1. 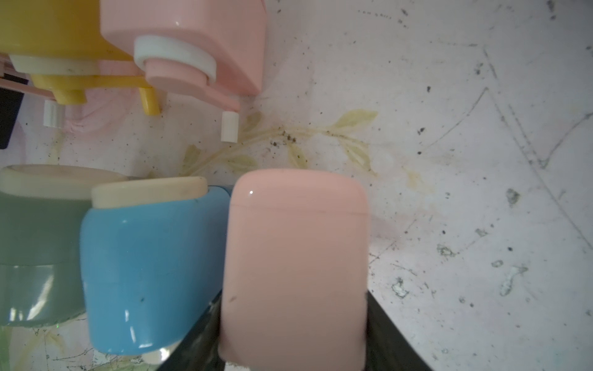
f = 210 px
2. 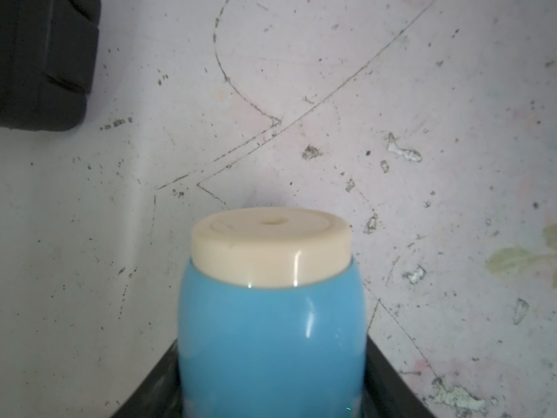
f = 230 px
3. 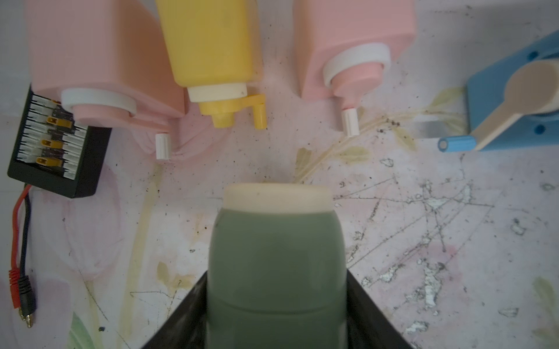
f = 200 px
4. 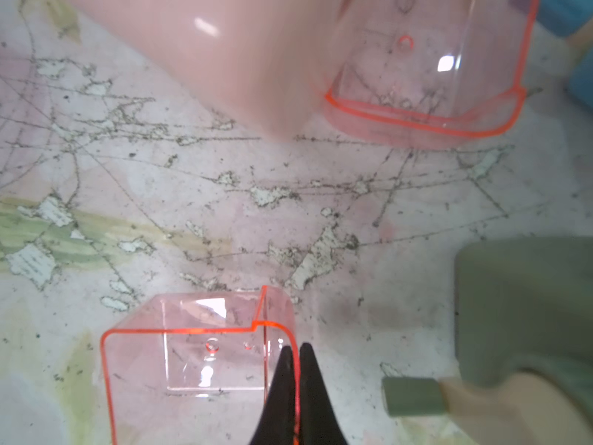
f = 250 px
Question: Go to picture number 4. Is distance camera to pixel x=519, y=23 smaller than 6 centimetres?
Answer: no

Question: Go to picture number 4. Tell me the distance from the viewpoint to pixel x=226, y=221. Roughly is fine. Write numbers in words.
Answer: eleven centimetres

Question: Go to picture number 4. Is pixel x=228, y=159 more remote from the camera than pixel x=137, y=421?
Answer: no

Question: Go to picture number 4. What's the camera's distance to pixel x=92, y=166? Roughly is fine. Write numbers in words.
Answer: twelve centimetres

